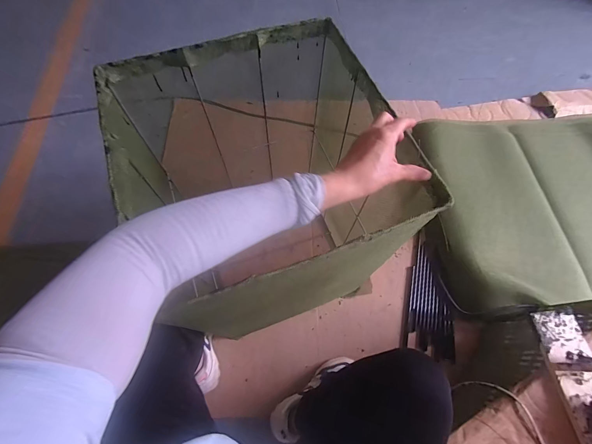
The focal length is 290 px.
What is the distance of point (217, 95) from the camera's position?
1.888 feet

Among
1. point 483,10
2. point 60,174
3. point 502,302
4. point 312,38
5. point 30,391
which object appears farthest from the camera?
point 483,10

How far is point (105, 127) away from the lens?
39.8cm

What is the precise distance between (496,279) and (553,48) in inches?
52.65

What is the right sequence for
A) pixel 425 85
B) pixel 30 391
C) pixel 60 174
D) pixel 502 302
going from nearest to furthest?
pixel 30 391 → pixel 502 302 → pixel 60 174 → pixel 425 85

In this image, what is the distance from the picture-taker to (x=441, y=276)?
34.82 inches

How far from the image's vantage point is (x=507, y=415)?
0.462 metres

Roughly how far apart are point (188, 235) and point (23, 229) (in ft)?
4.086

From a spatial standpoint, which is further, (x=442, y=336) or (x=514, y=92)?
(x=514, y=92)

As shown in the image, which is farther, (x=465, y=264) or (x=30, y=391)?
(x=465, y=264)

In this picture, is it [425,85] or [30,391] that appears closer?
[30,391]

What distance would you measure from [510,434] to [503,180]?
0.791 m

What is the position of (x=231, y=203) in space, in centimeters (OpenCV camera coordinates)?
(-6.2, -1.7, 27.2)

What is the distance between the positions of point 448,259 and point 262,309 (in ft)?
2.138

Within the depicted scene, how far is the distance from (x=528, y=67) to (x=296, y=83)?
1.330 meters

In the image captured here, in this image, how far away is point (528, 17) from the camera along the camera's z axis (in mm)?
1492

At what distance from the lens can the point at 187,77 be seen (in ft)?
1.711

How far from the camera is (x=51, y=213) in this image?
116.1cm

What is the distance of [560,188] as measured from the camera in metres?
0.989

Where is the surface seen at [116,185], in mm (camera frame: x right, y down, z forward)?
(-231, -47, 367)

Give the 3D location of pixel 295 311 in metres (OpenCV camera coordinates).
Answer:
(-0.002, 0.254, 0.811)

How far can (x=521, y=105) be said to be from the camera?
119.7 centimetres

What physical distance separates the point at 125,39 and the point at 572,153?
2051mm
